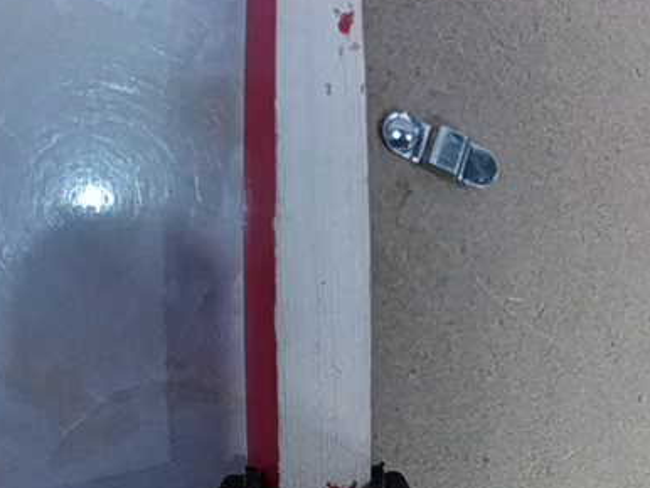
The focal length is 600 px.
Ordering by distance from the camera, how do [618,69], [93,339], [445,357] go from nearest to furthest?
1. [93,339]
2. [445,357]
3. [618,69]

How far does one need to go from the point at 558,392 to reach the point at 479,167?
0.06 meters

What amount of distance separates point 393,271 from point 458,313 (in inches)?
0.70

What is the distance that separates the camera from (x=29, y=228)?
92 mm

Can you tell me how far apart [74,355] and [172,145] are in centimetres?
4.1

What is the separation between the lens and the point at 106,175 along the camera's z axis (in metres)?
0.10

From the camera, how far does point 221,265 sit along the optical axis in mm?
104

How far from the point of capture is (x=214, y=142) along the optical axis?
10.4 centimetres

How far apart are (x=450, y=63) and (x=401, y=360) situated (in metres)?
0.07

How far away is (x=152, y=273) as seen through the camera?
0.327 ft

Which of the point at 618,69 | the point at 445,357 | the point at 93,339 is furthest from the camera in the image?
the point at 618,69

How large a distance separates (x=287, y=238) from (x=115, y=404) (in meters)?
0.04

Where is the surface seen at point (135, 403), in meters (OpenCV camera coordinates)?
(-0.033, 0.028, 0.097)

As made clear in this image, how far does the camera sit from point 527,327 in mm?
131

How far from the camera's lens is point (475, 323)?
0.415 ft

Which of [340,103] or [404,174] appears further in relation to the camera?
[404,174]

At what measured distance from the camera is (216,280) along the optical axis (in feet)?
0.34

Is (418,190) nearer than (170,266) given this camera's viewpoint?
No

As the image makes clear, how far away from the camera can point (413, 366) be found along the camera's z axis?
0.396 ft

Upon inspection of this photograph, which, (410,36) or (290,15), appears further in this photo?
(410,36)

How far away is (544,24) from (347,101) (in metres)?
0.07

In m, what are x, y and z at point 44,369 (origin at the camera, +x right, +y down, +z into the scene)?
(-0.047, 0.022, 0.092)

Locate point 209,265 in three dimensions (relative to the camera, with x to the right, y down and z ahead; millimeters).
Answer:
(-20, 4, 103)
